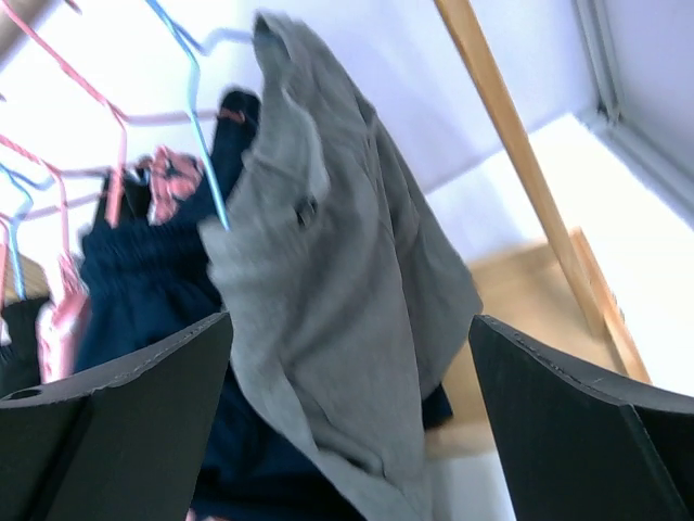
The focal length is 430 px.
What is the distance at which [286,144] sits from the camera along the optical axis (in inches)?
10.15

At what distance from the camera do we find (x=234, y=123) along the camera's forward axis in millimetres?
401

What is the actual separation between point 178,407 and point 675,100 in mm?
689

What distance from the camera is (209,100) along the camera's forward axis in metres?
0.641

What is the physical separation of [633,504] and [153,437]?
0.286ft

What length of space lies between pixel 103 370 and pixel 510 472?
10.0cm

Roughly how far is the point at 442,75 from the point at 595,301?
0.420 meters

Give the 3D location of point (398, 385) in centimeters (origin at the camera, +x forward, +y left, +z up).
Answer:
(28.0, -3.1, -8.3)

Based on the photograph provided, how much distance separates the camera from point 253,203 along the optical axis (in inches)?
8.82

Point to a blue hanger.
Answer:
[205, 152]

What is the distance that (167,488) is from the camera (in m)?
0.092

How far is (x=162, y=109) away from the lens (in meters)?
0.638

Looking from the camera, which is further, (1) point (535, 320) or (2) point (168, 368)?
(1) point (535, 320)

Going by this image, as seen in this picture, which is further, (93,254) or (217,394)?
(93,254)

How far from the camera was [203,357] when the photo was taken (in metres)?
0.113

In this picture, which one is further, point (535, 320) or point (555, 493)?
point (535, 320)

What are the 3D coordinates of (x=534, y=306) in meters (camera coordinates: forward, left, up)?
(0.546, -0.240, -0.058)

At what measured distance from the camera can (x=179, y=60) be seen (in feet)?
1.943
